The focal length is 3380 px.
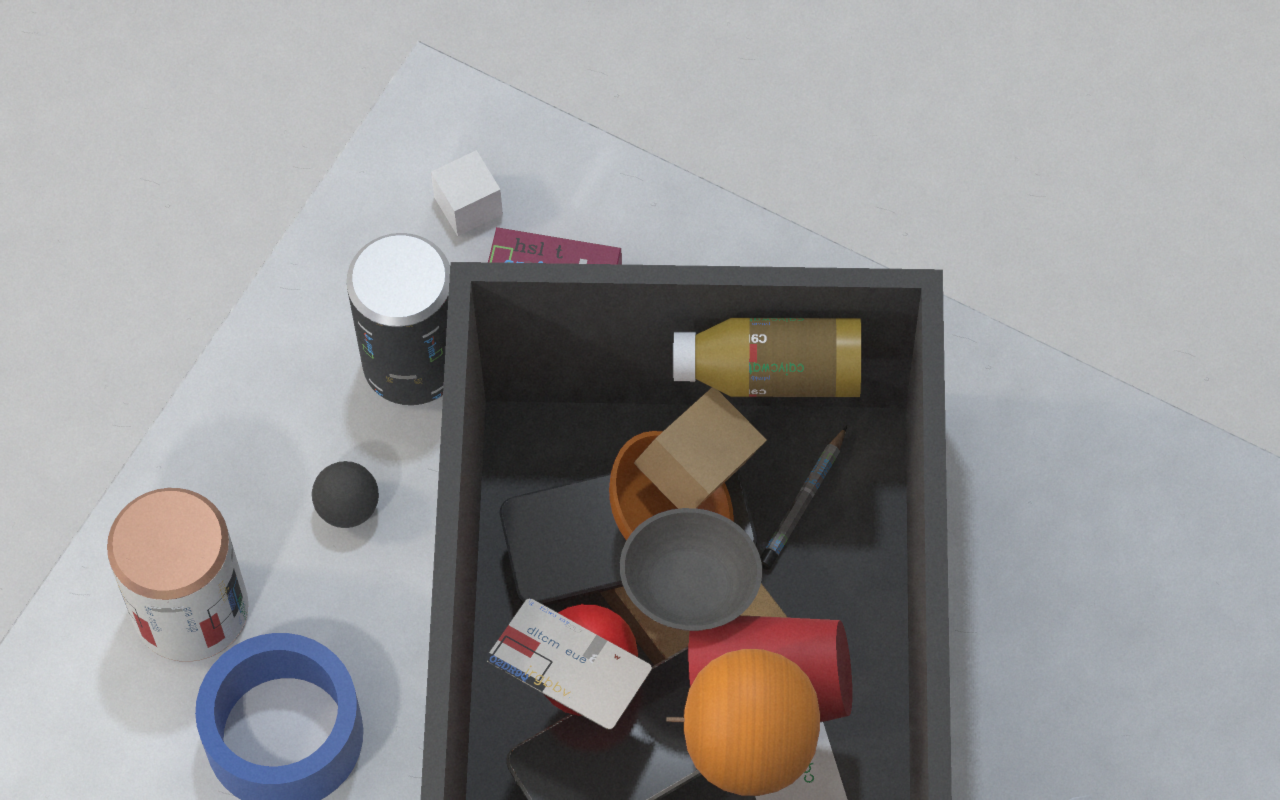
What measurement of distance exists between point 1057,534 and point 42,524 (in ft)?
3.96

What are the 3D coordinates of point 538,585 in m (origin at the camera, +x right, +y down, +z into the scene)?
(-0.063, 0.115, 2.099)

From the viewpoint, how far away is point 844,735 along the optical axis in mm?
2099

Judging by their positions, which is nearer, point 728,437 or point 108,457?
point 728,437

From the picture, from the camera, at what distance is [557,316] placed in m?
2.09

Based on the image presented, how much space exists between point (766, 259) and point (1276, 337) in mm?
1009

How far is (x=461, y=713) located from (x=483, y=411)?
23.6cm

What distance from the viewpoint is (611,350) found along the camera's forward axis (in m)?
2.13

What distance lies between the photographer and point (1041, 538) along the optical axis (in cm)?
215.9

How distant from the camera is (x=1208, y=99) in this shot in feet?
10.62

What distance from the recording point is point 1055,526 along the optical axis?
2.16 meters

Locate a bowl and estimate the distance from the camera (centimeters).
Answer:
(690, 569), 202.5 centimeters

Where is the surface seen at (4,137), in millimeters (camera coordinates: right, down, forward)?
(-609, -252, 3235)

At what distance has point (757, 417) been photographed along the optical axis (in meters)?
2.20

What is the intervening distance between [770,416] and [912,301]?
0.17m

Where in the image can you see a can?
(401,316)

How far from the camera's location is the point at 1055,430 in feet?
7.19

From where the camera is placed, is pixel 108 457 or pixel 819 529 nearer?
pixel 819 529

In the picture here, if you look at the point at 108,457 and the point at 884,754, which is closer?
the point at 884,754
